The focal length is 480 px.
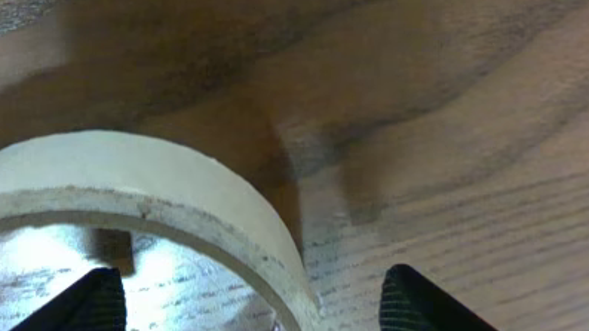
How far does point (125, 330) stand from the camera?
0.322 feet

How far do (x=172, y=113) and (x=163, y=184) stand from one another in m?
0.021

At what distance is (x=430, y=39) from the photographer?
95 millimetres

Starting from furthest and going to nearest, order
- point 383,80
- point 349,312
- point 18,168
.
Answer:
point 349,312, point 383,80, point 18,168

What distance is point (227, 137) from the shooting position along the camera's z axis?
0.312 ft

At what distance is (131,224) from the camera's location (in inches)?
2.81

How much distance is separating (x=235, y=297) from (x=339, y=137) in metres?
0.044

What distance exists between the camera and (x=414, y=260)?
0.379 feet

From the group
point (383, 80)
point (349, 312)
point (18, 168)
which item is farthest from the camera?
point (349, 312)

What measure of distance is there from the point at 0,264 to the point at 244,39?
69mm

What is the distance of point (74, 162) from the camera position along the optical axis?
7.6cm

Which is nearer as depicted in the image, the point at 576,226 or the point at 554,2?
the point at 554,2

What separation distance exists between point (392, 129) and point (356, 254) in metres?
0.030

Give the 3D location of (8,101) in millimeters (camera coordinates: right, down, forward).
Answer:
(-53, -12, 84)

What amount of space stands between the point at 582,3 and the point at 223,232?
0.275 ft

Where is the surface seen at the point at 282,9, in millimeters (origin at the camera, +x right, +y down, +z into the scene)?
(-2, -29, 87)

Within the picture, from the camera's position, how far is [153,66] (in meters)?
0.087

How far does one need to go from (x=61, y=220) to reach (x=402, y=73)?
68 mm

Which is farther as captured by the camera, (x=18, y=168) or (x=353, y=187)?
(x=353, y=187)

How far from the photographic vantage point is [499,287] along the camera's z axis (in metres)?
0.124

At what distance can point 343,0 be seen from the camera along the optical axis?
0.089 m

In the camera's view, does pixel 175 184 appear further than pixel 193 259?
No

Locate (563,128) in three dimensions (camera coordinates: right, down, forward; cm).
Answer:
(5.8, -0.8, 10.9)
